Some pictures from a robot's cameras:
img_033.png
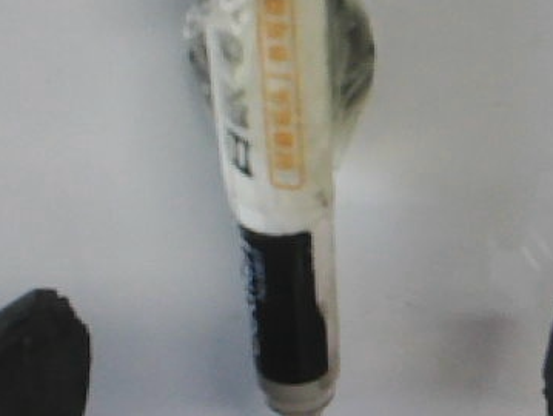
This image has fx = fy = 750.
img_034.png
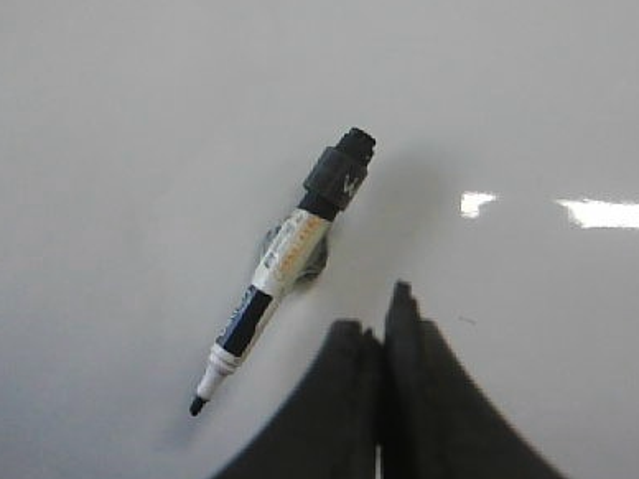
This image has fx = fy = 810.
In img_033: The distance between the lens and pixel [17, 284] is 15.7 centimetres.
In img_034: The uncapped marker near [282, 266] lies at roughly 34.4 centimetres from the camera.
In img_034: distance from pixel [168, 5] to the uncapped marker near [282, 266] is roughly 13.8 centimetres
